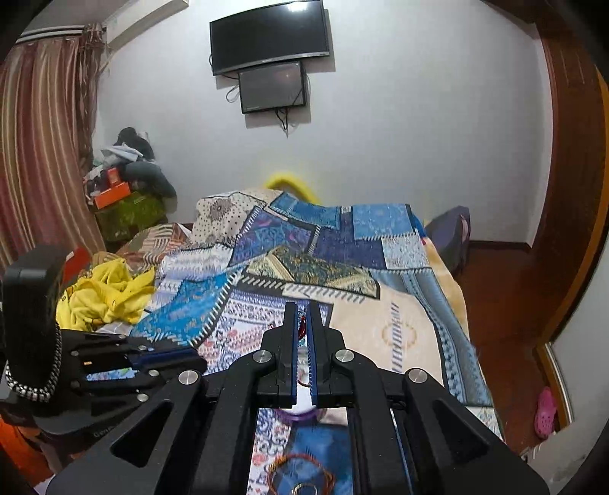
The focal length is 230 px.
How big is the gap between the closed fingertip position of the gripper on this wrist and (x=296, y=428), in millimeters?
164

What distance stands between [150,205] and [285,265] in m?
1.598

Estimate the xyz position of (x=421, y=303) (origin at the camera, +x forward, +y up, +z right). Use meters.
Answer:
(0.409, -0.101, 0.244)

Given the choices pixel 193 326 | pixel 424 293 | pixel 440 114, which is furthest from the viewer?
pixel 440 114

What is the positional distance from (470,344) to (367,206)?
604mm

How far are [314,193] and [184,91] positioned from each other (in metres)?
1.200

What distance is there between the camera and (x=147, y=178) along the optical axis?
4.637 ft

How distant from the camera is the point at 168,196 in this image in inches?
64.60

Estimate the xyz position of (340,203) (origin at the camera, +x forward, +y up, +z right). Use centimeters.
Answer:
(149.5, 31.5, 28.5)

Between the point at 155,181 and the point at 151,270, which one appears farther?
the point at 155,181

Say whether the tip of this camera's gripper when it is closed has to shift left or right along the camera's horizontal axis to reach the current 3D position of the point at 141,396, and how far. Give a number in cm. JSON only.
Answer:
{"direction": "left", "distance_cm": 9.3}

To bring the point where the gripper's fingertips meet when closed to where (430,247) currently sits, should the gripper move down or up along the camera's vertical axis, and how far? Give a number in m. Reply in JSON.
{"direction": "up", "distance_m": 0.049}

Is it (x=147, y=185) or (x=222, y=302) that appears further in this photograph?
(x=147, y=185)

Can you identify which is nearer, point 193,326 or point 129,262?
point 193,326

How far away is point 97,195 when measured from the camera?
114.0 cm

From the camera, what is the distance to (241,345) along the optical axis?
0.310 m

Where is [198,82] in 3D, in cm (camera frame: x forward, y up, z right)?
(118.8, 115.4, -66.9)

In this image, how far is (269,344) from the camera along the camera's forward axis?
9.0 centimetres

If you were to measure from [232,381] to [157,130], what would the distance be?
196.8 centimetres

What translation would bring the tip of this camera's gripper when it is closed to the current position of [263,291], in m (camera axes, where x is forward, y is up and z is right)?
(0.260, -0.030, -0.057)

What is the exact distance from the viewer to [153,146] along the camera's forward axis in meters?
1.474

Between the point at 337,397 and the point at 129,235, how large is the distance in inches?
69.99

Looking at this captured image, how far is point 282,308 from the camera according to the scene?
1.187 ft

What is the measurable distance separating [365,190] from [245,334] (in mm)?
1308

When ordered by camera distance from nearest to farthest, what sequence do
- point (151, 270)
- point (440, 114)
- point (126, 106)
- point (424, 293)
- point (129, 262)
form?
1. point (424, 293)
2. point (151, 270)
3. point (129, 262)
4. point (440, 114)
5. point (126, 106)

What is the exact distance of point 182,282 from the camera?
0.581 meters

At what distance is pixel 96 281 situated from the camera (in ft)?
1.659
